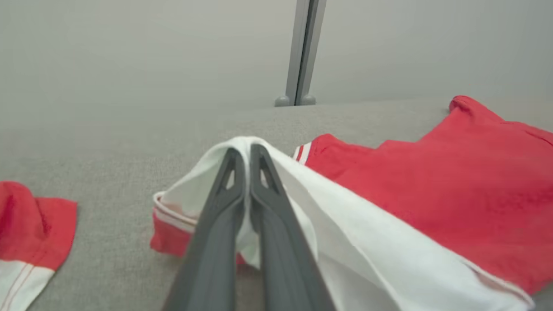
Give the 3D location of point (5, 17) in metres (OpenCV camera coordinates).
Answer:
(-0.498, -0.254, 0.430)

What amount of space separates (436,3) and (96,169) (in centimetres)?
78.5

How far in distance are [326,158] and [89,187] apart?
0.721ft

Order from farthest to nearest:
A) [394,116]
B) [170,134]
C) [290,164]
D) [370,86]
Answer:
1. [370,86]
2. [394,116]
3. [170,134]
4. [290,164]

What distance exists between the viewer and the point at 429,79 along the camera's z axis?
2.596 feet

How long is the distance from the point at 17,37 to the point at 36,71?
71 mm

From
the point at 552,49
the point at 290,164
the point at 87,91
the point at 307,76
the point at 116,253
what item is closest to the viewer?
the point at 290,164

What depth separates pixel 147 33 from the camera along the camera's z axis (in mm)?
519

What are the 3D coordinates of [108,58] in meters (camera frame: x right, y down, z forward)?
(-0.347, -0.201, 0.526)

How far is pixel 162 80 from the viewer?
0.586 m

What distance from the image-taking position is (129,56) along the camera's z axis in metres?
0.536

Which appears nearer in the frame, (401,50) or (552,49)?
(401,50)

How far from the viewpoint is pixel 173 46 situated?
21.58 inches

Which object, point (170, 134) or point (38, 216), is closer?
point (38, 216)

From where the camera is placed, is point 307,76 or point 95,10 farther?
point 307,76

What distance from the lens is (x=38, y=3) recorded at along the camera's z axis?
17.12 inches

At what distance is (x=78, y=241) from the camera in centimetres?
18.9

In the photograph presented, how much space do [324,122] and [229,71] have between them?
34.1cm

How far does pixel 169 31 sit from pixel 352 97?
493 mm

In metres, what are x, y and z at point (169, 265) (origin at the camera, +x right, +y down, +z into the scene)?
(-0.072, 0.074, 0.183)

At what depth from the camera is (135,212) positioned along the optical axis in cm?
21.5

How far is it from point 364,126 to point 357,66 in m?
0.407

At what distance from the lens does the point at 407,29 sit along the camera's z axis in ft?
2.214
